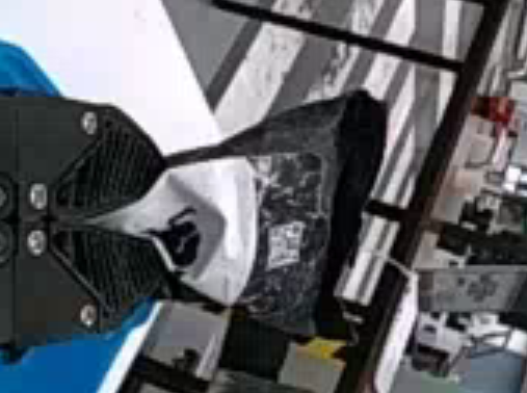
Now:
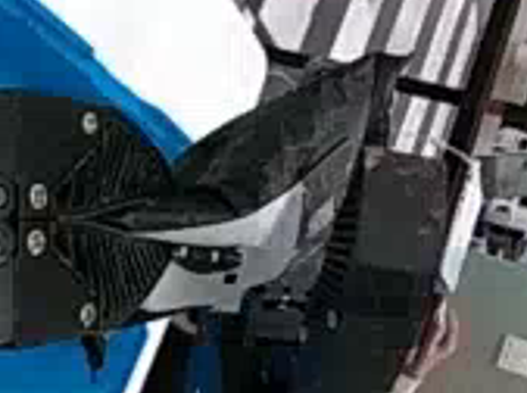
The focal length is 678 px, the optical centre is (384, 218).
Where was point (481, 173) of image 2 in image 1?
[419, 286]
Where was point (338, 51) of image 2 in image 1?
hidden
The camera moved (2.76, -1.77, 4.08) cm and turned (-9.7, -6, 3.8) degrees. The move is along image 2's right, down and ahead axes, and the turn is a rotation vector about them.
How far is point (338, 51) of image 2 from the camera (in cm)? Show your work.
Same point in image 1: hidden, so can't triangulate
Estimated depth ≈ 317.7 cm
